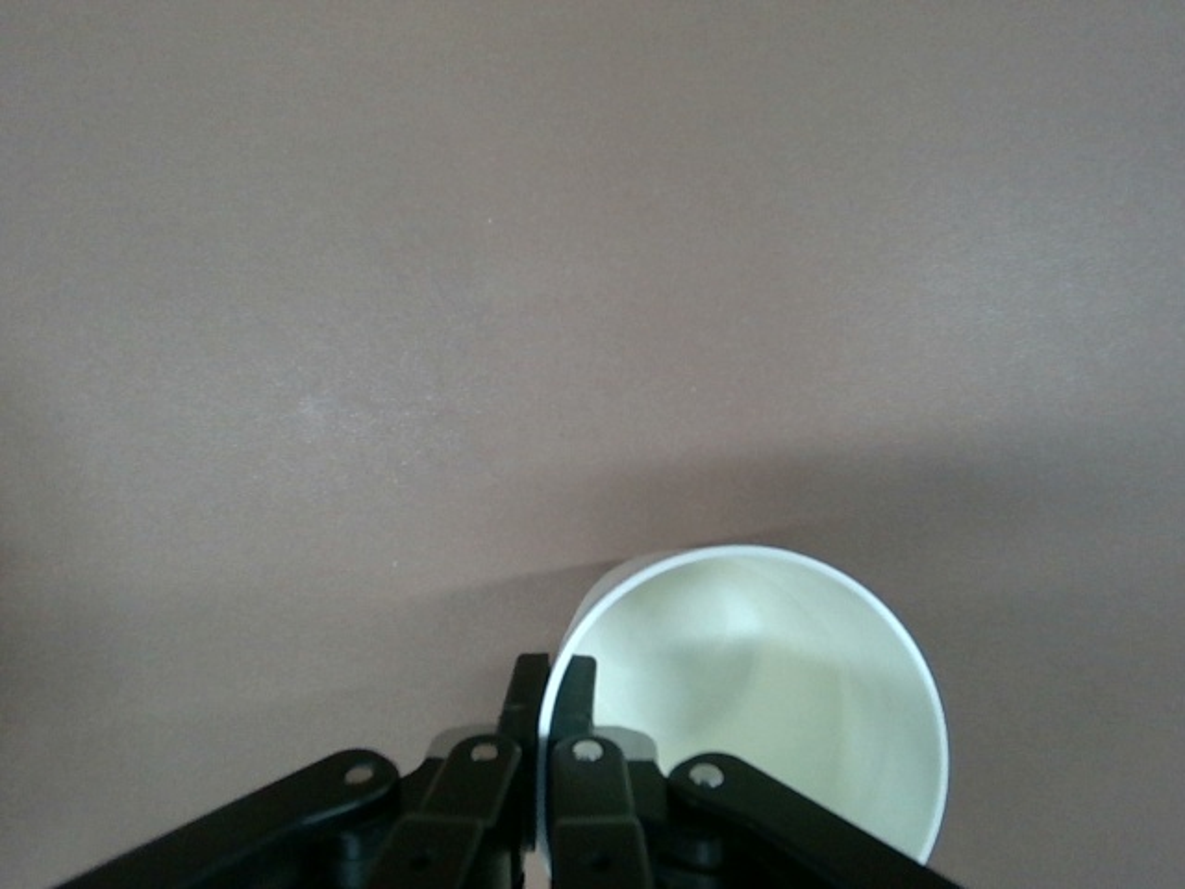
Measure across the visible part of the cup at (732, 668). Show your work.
Real span ≈ 7.9 cm
Opposite edges: (573, 620), (945, 734)
Span in the image = √((945 - 573)² + (734 - 620)²) = 389 px
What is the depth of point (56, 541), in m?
0.225
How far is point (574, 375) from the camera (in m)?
0.223
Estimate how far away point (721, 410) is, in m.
0.223
